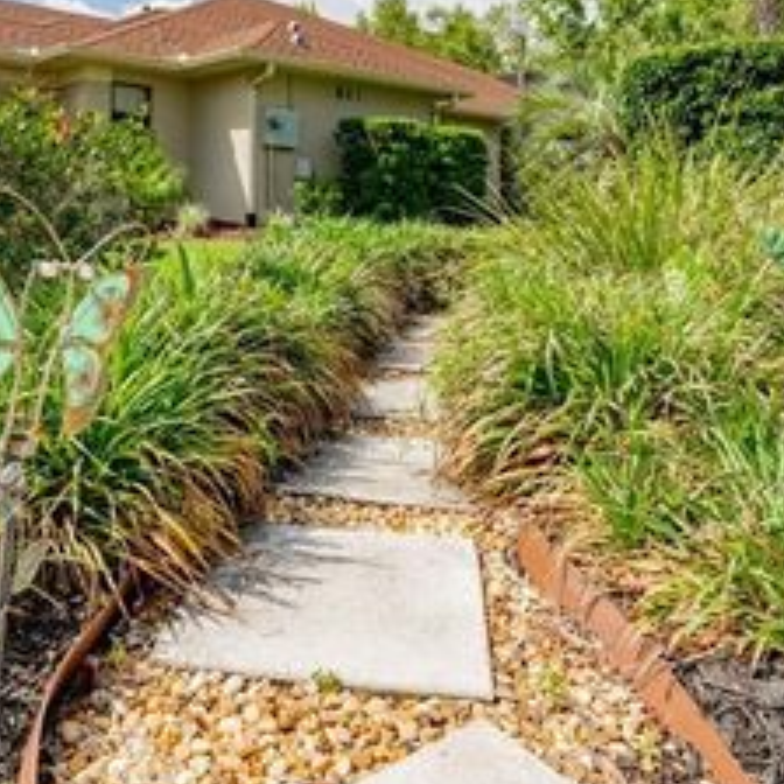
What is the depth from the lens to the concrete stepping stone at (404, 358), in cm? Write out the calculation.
Opposite edges: (381, 353), (429, 359)
Physical size across the line of sight ≈ 32.4 cm
Size in the image = √((429 − 381)² + (359 − 353)²) = 48 px
Focal length ≈ 870 px
Depth = focal length × physical size / size in the image = 870 × 32.4 / 48 = 587.2 cm
